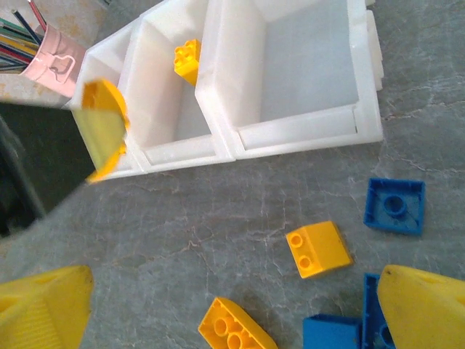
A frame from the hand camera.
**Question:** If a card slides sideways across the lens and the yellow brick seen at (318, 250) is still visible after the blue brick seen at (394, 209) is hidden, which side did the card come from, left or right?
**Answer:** Right.

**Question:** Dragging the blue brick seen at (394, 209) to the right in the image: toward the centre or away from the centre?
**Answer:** Away from the centre.

